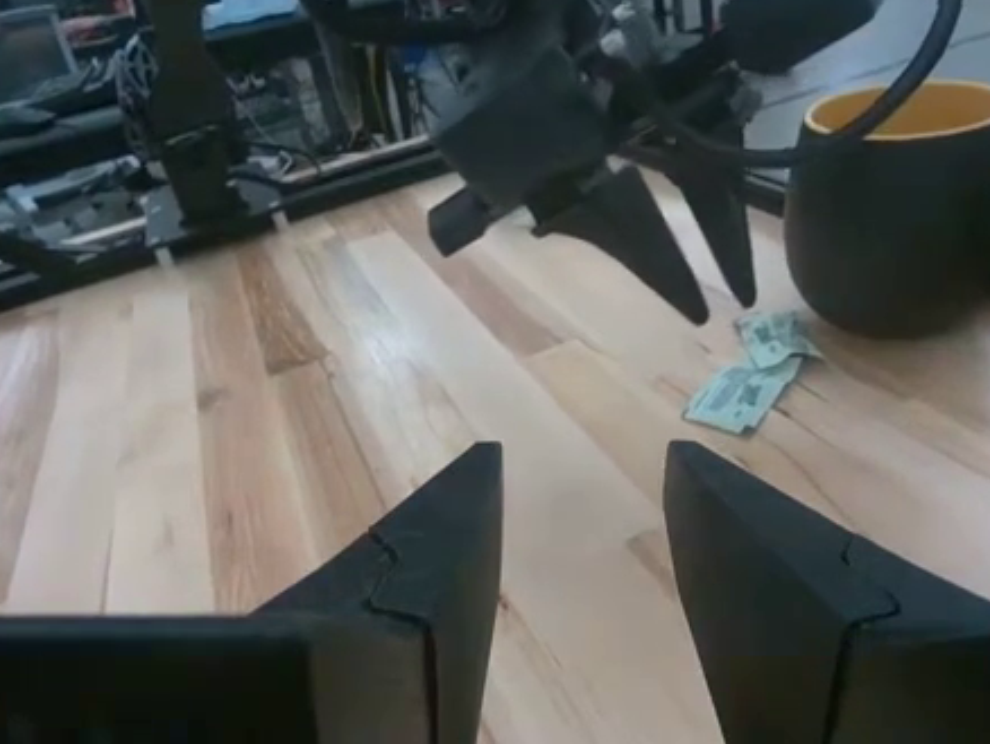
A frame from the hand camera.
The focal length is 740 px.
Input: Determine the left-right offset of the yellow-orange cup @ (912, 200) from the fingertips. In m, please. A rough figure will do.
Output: right 0.16 m
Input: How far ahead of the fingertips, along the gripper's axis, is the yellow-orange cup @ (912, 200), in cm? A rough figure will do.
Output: approximately 22 cm
